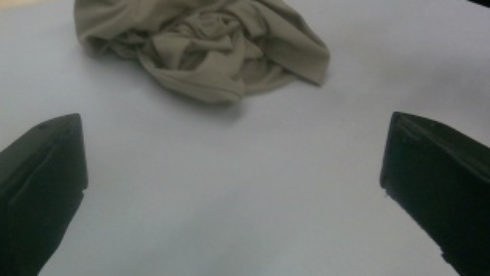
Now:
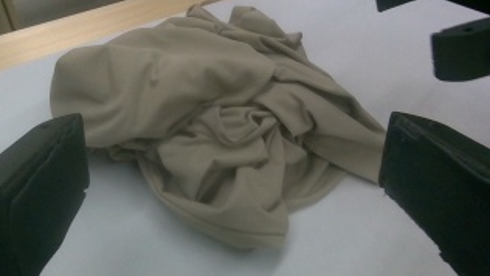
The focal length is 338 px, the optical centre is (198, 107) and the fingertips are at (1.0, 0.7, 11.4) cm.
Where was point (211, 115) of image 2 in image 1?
[192, 18]
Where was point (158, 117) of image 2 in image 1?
[154, 13]
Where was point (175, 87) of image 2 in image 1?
out of view
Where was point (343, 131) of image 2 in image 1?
[290, 36]
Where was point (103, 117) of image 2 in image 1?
[113, 12]
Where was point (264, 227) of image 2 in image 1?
[225, 85]
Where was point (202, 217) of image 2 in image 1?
[180, 79]
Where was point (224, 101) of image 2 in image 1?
[202, 10]
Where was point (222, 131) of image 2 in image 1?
[200, 27]
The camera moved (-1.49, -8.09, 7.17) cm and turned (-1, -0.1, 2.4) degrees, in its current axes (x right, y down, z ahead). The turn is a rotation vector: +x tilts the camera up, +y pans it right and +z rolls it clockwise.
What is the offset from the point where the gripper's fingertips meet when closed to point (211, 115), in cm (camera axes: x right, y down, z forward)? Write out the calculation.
Match in image 1: (192, 18)
Lens distortion: small
Without the rotation = (192, 18) rotated by (1, 0.1, -2.4) degrees = (189, 12)
Parallax in y = 12 - 115 = -103 px
Pixels from centre = 12 - 107 = -95 px
Depth = (focal length * move down - pixels from centre * move ahead) / parallax = (338 * (-8.09) - (-95) * 7.17) / (-103) = (-2734.42 - (-681.15)) / (-103) = -2053.27 / (-103) = 19.9 cm
Right of the camera = (x - centre x) * depth / focal length = (211 - 198) * 19.9 / 338 = 0.8 cm
Down from the camera = (y - centre y) * depth / focal length = (115 - 107) * 19.9 / 338 = 0.5 cm
From the fingertips = (right, down, depth) - fingertips = (0.8, 0.5, 19.9) - (1.0, 0.7, 11.4) = (-0.2, -0.2, 8.5) cm
Would the fingertips close on that exact spot? no
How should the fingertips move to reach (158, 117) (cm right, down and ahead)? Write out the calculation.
Match in image 1: (154, 13)
Lens distortion: small
Without the rotation = (154, 13) rotated by (1, 0.1, -2.4) degrees = (150, 9)
Parallax in y = 9 - 117 = -108 px
Pixels from centre = 9 - 107 = -98 px
Depth = (focal length * move down - pixels from centre * move ahead) / parallax = (338 * (-8.09) - (-98) * 7.17) / (-108) = (-2734.42 - (-702.66)) / (-108) = -2031.76 / (-108) = 18.8 cm
Right of the camera = (x - centre x) * depth / focal length = (158 - 198) * 18.8 / 338 = -2.2 cm
Down from the camera = (y - centre y) * depth / focal length = (117 - 107) * 18.8 / 338 = 0.6 cm
From the fingertips = (right, down, depth) - fingertips = (-2.2, 0.6, 18.8) - (1.0, 0.7, 11.4) = (-3.2, -0.1, 7.4) cm
Would the fingertips close on that exact spot? no
